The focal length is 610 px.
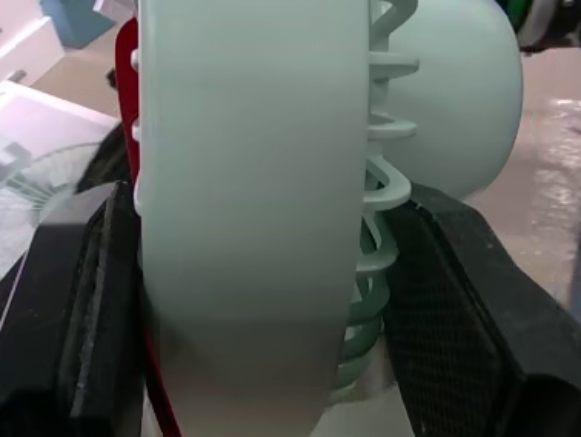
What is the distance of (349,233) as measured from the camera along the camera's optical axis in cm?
6.9

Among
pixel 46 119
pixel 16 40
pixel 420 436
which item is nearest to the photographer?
pixel 420 436

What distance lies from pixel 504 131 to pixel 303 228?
0.262 ft

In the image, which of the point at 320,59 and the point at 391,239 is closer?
the point at 320,59

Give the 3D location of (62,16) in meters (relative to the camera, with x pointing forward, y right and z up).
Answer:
(0.590, -0.237, 0.211)

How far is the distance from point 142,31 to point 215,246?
25mm

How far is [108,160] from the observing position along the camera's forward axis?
311 mm

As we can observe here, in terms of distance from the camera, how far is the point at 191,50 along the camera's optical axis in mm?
61

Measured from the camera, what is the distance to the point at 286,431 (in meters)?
0.090

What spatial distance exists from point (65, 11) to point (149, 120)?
60.1 cm

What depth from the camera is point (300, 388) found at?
0.269 feet

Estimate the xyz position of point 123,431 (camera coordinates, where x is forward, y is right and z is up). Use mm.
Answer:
(62, -17, -22)

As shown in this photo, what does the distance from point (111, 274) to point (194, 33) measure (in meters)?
0.028

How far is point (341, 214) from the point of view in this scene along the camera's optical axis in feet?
0.222

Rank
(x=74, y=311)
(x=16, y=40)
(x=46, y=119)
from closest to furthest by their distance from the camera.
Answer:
1. (x=74, y=311)
2. (x=46, y=119)
3. (x=16, y=40)

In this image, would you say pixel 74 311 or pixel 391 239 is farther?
pixel 391 239

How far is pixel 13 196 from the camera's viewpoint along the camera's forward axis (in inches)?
13.32

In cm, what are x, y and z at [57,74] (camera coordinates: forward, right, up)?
(58.8, -24.0, 14.8)

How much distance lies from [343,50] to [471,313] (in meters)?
0.031

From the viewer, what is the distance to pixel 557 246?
0.380 metres

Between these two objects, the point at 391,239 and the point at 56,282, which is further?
the point at 391,239

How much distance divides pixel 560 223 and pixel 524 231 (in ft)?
0.072

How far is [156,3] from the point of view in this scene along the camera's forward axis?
0.061 metres
